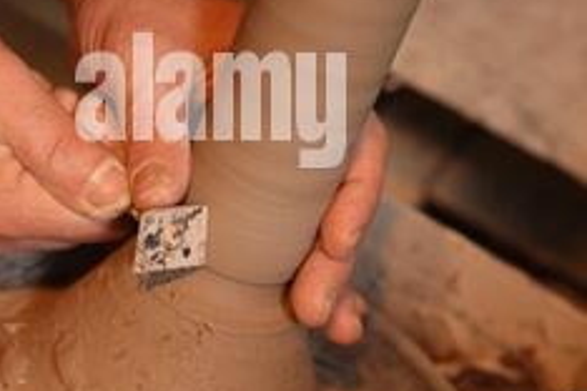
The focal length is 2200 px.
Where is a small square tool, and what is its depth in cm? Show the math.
Pixel: (171, 241)
Opposite edges: (141, 281), (199, 204)
Span in the image = √((199 − 141)² + (281 − 204)²) = 96 px
True span ≈ 4.7 cm
Distance = focal length × true span ÷ span in the image = 2200 × 4.7 ÷ 96 = 107.7 cm
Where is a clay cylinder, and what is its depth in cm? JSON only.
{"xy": [312, 16], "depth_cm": 100.9}
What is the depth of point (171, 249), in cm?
107.6
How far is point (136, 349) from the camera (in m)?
1.10
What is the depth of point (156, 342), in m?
1.10
